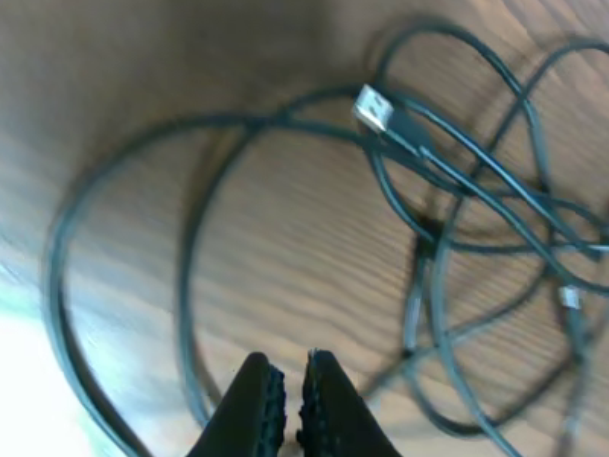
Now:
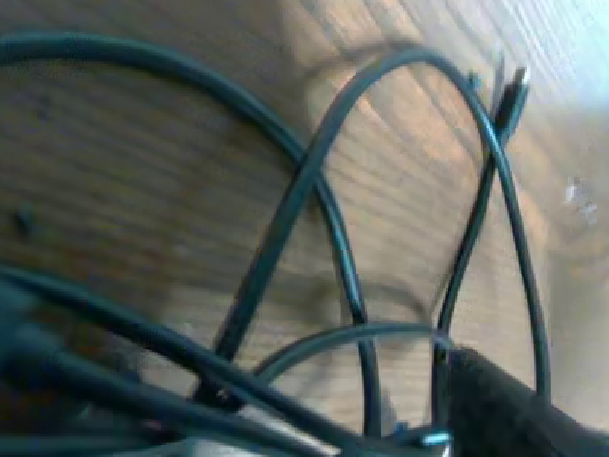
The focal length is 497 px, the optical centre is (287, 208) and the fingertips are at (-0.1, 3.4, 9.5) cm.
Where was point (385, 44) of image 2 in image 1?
[565, 39]
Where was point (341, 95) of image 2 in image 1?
[537, 67]
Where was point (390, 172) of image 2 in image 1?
[572, 121]
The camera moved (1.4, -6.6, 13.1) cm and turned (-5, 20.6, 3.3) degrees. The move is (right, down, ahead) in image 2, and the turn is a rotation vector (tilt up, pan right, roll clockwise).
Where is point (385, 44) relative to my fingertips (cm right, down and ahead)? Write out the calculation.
Match in image 1: (565, 39)
Lens distortion: too large to triangulate
Estimated depth ~ 14.7 cm
Right of the camera = (x - centre x) * depth / focal length = (385 - 287) * 14.7 / 497 = 2.9 cm
Down from the camera = (y - centre y) * depth / focal length = (44 - 208) * 14.7 / 497 = -4.9 cm
Offset = (right, down, depth) - fingertips = (2.9, -4.9, 14.7) - (-0.1, 3.4, 9.5) = (3.0, -8.3, 5.2) cm
Would closing now pinch that exact spot? no
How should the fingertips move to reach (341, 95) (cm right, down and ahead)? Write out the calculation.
Match in image 1: (537, 67)
Lens distortion: small
Corrected for the turn = (537, 67) rotated by (5, -20.6, -3.3) degrees = (335, 27)
Parallax in y = 27 - 95 = -68 px
Pixels from centre = 27 - 208 = -181 px
Depth = (focal length * move down - pixels from centre * move ahead) / parallax = (497 * (-6.6) - (-181) * 13.1) / (-68) = (-3280.2 - (-2371.1)) / (-68) = -909.1 / (-68) = 13.4 cm
Right of the camera = (x - centre x) * depth / focal length = (341 - 287) * 13.4 / 497 = 1.5 cm
Down from the camera = (y - centre y) * depth / focal length = (95 - 208) * 13.4 / 497 = -3.0 cm
Offset = (right, down, depth) - fingertips = (1.5, -3.0, 13.4) - (-0.1, 3.4, 9.5) = (1.6, -6.4, 3.9) cm
Would closing now pinch that exact spot? no
